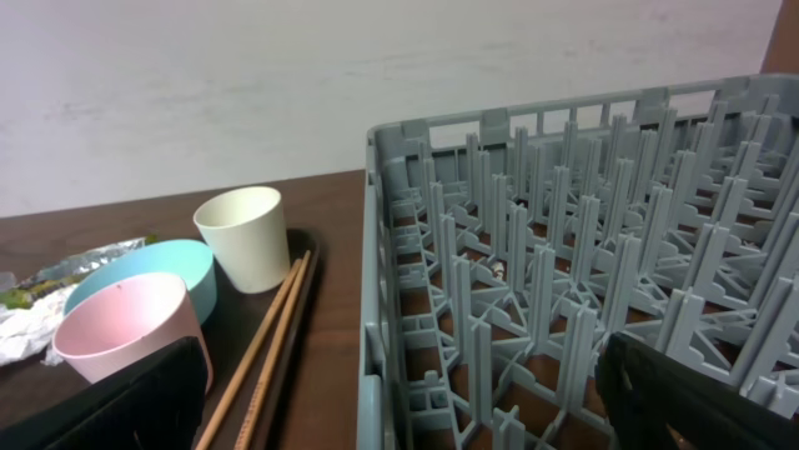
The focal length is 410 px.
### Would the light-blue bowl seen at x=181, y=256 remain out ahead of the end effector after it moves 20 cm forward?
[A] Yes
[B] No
[A]

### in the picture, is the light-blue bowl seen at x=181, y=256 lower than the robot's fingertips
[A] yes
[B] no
[B]

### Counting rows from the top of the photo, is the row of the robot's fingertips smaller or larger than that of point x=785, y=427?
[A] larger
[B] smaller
[B]

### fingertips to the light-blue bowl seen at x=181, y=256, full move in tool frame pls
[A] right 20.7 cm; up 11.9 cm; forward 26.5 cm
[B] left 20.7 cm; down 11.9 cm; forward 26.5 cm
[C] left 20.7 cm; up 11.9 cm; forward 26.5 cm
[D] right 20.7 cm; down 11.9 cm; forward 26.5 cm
[B]

